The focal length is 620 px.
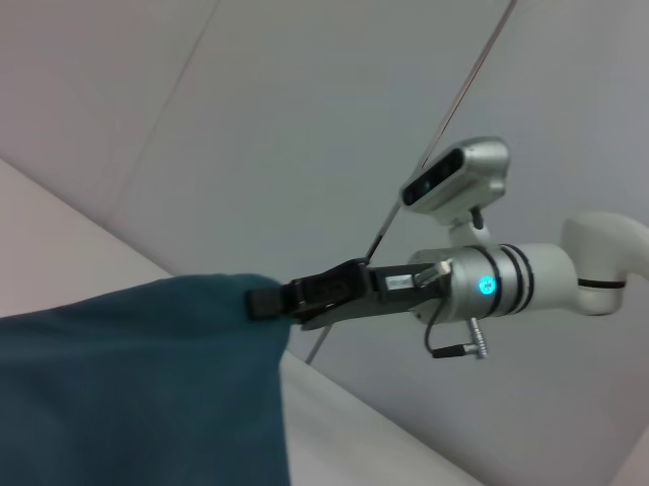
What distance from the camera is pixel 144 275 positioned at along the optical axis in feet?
2.777

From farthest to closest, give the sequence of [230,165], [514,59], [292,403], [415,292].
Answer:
[230,165], [514,59], [292,403], [415,292]

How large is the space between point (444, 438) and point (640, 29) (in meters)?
0.567

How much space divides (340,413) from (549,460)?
0.272m

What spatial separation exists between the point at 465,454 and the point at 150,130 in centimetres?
65.8

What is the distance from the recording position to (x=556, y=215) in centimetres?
78.1

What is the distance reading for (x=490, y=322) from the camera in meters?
0.801

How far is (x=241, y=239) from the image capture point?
35.82 inches

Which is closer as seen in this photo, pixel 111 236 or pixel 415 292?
pixel 415 292

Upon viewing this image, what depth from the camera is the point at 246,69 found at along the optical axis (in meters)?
0.918

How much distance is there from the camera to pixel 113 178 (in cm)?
98.3

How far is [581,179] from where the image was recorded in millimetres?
773

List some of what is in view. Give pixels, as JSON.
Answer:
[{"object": "teal shirt", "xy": [133, 389]}]

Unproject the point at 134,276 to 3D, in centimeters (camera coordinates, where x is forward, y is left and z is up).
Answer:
(81.8, 24.2, -3.9)

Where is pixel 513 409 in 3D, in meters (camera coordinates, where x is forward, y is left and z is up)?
(0.791, -0.249, -0.207)

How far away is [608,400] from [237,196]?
56.3cm

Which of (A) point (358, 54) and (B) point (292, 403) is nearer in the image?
(B) point (292, 403)

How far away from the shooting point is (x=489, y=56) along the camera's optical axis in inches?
31.91
